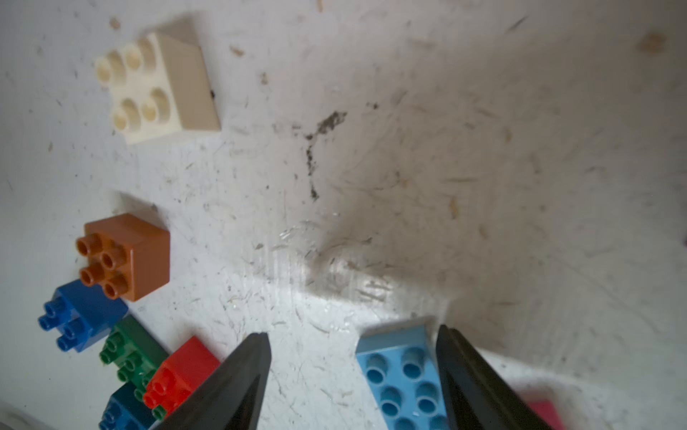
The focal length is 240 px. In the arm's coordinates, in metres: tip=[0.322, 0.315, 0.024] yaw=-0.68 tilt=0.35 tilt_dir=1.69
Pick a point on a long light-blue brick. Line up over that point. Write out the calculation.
Long light-blue brick: at (405, 376)
Going straight down, the gripper lands at: (360, 313)
Gap right in the picture ≈ 0.023 m
Gap up in the picture ≈ -0.012 m
Picture right, in the arm's axes = (cos(yaw), sin(yaw)) = (cos(-0.68), sin(-0.68)) = (0.778, -0.629)
Picture up, in the arm's axes = (-sin(yaw), cos(yaw)) = (0.629, 0.778)
Move = gap right · picture right + gap up · picture up = 0.023 · (0.778, -0.629) + (-0.012) · (0.629, 0.778) = (0.010, -0.024) m
Goal = tip + move = (0.322, 0.315) + (0.010, -0.024) = (0.332, 0.291) m
Length of the move = √(0.010² + (-0.024)²) = 0.026 m
Lined up to begin with (within 0.02 m)? 0.026 ≥ 0.02, so no
